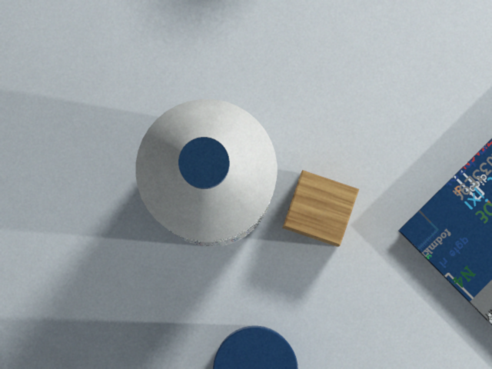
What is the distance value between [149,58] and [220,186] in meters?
0.31

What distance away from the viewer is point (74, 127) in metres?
1.55

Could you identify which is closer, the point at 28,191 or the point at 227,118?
the point at 227,118

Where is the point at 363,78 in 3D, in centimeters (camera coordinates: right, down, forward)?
(8.6, -7.8, 155.3)

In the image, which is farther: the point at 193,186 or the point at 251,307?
the point at 251,307

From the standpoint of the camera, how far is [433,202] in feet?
5.03

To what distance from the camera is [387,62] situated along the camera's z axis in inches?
61.16

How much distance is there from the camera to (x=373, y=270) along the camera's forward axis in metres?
1.55

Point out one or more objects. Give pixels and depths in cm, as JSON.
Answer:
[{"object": "block", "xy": [320, 208], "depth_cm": 150.6}]

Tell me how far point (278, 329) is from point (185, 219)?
269mm

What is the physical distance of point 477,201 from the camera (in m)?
1.53

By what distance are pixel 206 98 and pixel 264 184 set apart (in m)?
0.26

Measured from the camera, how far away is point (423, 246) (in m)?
1.53

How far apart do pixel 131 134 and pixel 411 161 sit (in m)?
0.21

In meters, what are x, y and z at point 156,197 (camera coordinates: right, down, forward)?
(-0.055, 0.008, 1.299)

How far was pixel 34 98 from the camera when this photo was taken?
1552mm

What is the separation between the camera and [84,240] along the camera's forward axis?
1.55 m

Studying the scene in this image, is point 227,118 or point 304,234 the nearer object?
point 227,118
